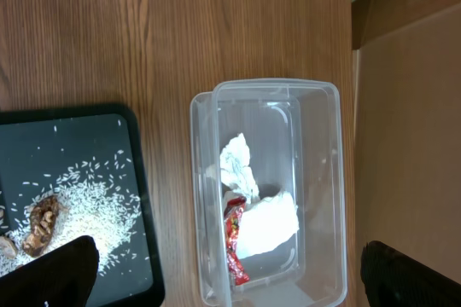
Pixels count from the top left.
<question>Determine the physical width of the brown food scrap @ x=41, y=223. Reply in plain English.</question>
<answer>The width of the brown food scrap @ x=41, y=223 is 0.028 meters.</answer>
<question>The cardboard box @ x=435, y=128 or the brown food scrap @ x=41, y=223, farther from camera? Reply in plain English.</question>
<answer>Between the cardboard box @ x=435, y=128 and the brown food scrap @ x=41, y=223, the one lying at greater depth is the cardboard box.</answer>
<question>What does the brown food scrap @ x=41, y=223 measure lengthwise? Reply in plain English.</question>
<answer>Measured end to end, the brown food scrap @ x=41, y=223 is approximately 0.074 meters.</answer>
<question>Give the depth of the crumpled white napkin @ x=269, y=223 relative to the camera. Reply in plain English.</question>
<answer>From the lens, the crumpled white napkin @ x=269, y=223 is about 0.417 meters away.</answer>
